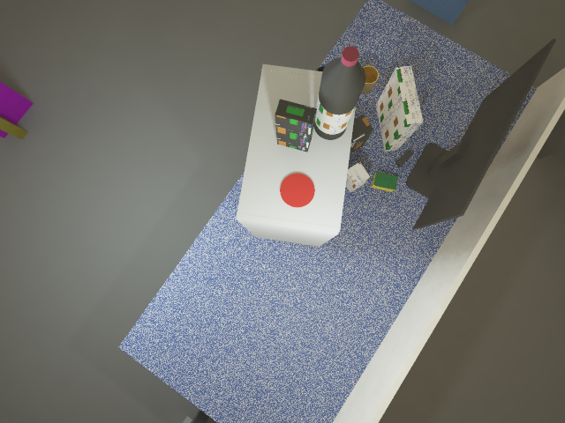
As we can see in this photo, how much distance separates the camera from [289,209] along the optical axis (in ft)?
2.941

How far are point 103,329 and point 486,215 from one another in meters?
2.048

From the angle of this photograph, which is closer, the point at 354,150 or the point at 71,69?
the point at 354,150

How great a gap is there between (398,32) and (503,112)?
2.412ft

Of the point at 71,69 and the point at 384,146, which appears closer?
the point at 384,146

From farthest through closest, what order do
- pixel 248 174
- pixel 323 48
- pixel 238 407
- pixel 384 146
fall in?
pixel 323 48
pixel 384 146
pixel 238 407
pixel 248 174

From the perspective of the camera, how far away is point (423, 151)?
1.466 metres

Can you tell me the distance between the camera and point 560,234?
2.084 meters

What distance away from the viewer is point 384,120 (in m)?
1.426

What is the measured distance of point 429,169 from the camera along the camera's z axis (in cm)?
142.7

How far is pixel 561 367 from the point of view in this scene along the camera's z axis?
196.7 cm

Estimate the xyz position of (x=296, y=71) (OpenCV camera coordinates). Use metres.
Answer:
(0.037, -0.382, 0.956)

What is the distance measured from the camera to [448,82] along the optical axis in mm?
1522

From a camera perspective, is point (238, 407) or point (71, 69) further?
point (71, 69)

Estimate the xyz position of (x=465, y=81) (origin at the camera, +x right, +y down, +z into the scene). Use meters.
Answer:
(0.795, -0.565, 1.521)

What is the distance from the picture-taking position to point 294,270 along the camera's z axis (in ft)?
4.614

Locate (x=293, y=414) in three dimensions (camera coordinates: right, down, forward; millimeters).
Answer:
(42, 767, 1321)

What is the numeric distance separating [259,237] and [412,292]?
0.642 m

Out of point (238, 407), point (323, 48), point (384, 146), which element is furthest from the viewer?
point (323, 48)

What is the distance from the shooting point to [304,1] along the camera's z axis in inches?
92.85

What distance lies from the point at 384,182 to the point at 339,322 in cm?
58.2

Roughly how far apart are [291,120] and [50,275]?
80.03 inches

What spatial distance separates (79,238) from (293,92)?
1.796 meters
